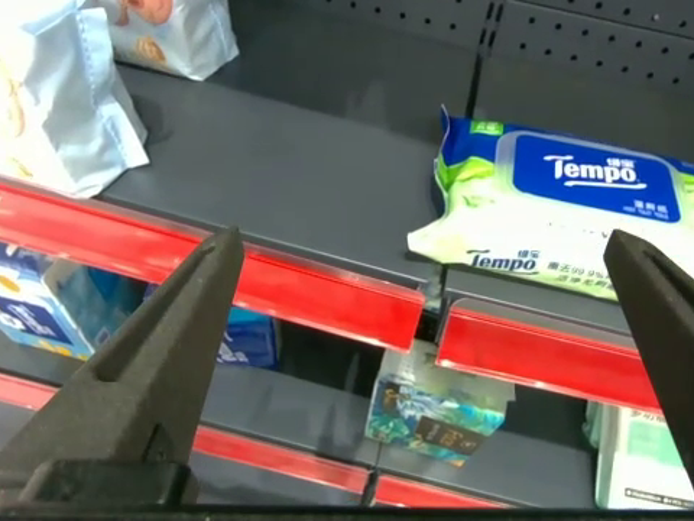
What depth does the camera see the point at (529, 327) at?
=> approximately 28.1 centimetres
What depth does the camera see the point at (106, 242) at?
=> approximately 31.5 centimetres
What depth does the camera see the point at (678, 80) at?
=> approximately 42.8 centimetres
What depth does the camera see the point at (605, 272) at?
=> approximately 26.6 centimetres
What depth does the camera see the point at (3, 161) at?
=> approximately 28.8 centimetres
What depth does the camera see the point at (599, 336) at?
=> approximately 27.8 centimetres
